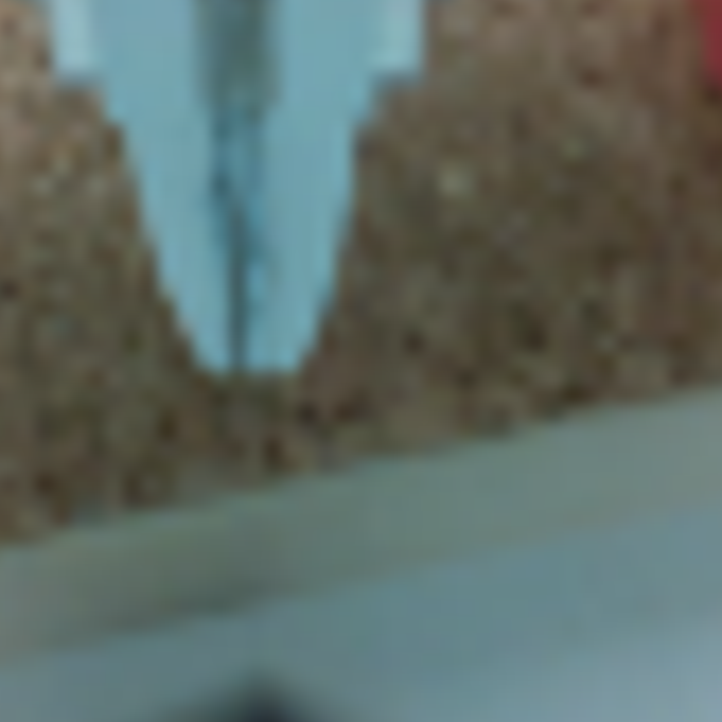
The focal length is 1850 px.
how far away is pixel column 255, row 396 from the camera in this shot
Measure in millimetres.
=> 190 millimetres
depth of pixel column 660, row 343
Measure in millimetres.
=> 192 millimetres
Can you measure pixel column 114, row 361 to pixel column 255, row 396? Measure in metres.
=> 0.015 metres
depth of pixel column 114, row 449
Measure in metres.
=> 0.187 metres
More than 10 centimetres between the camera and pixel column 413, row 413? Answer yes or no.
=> Yes
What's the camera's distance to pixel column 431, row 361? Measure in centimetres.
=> 19.1 centimetres
